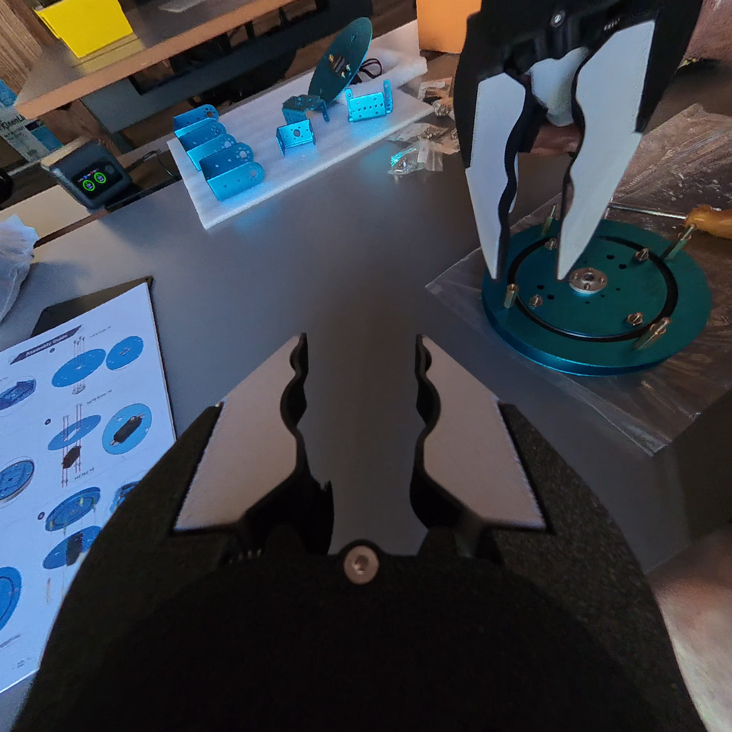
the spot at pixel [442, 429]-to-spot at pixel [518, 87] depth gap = 7.0 cm
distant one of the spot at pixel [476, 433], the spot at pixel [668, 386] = the spot at pixel [668, 386]
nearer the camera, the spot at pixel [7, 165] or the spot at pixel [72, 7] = the spot at pixel [72, 7]
